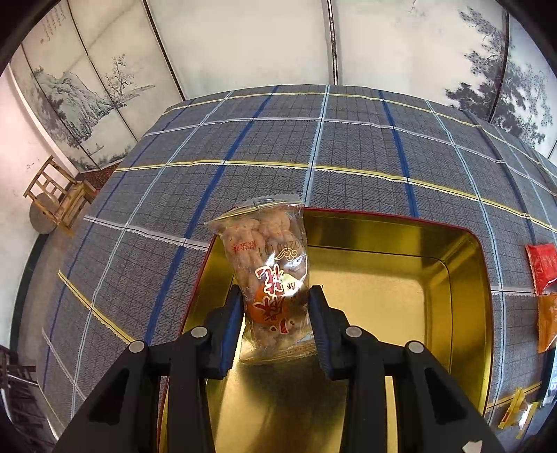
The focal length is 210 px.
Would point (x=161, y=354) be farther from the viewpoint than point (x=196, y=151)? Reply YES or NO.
NO

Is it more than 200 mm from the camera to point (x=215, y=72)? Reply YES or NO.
YES

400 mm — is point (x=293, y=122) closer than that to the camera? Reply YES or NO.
YES

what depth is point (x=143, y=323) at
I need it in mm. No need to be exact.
154 mm

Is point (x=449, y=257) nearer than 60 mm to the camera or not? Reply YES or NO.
NO

